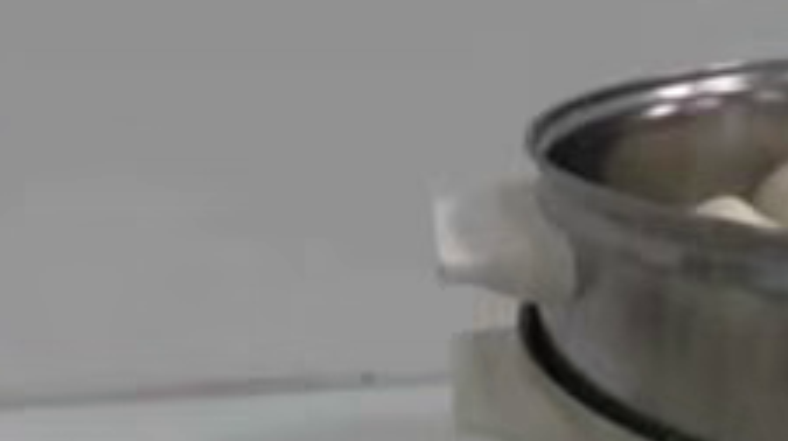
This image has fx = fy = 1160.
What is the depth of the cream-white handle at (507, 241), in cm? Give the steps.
Actual size ≈ 4.4 cm
Edge pixels: (436, 241), (565, 241)
Apparent size = 565 - 436 = 129 px
Depth = focal length · actual size / apparent size = 1160 · 4.4 / 129 = 39.6 cm
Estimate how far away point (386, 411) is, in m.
0.732
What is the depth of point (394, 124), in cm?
71.1
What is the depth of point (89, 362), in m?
0.779
